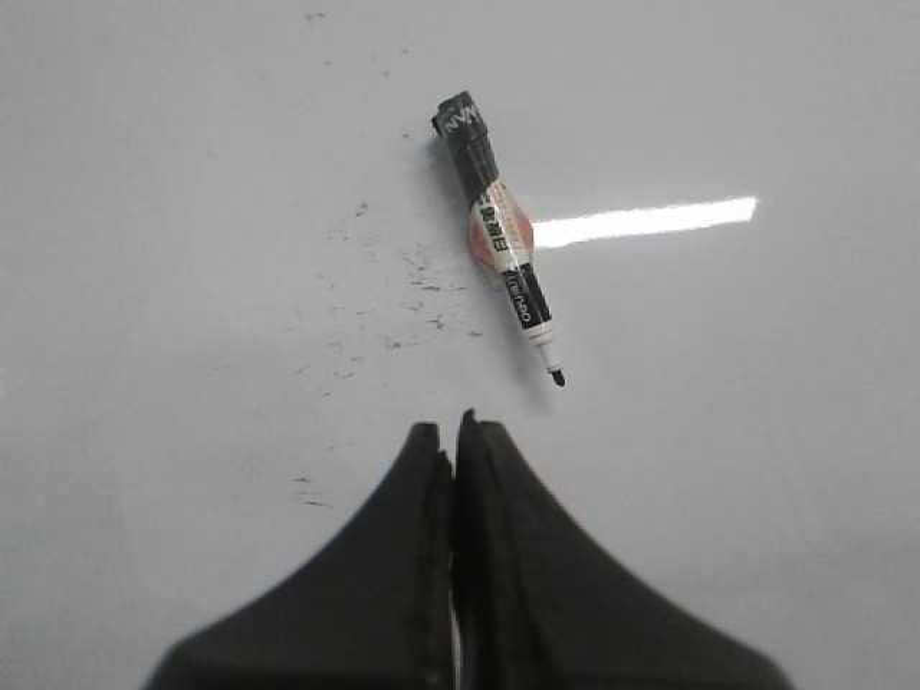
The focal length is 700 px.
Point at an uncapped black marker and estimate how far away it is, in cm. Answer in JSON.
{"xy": [503, 245], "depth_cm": 31.2}
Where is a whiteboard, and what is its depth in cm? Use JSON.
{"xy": [174, 216], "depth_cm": 34.1}
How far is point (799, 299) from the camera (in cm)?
33.5
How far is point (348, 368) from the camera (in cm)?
34.3
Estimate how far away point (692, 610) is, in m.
0.342
